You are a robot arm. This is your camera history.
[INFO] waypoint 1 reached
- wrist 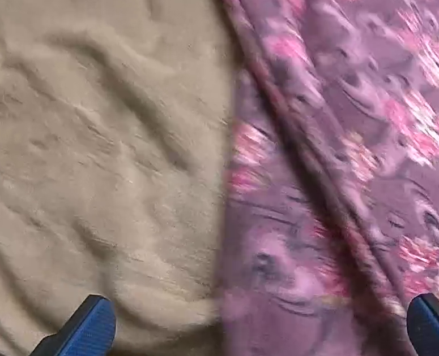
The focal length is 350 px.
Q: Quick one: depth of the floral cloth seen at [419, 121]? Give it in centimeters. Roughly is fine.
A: 18 centimeters
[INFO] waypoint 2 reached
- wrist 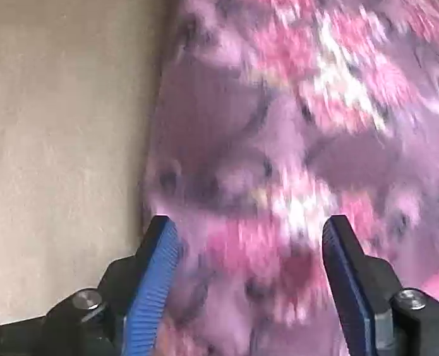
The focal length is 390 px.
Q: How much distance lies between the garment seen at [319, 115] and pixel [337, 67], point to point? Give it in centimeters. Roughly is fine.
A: 2 centimeters
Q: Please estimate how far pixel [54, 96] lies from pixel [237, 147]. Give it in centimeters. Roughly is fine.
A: 8 centimeters
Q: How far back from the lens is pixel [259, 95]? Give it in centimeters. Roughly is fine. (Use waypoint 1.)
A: 18 centimeters
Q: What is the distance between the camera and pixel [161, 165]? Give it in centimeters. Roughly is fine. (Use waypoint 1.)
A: 17 centimeters
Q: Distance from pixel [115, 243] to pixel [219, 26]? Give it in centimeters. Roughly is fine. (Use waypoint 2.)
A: 9 centimeters
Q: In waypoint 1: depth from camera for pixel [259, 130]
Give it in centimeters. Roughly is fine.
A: 17 centimeters
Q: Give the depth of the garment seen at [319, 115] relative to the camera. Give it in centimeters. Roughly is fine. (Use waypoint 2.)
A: 14 centimeters
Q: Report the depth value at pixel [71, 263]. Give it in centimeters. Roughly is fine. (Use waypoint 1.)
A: 16 centimeters
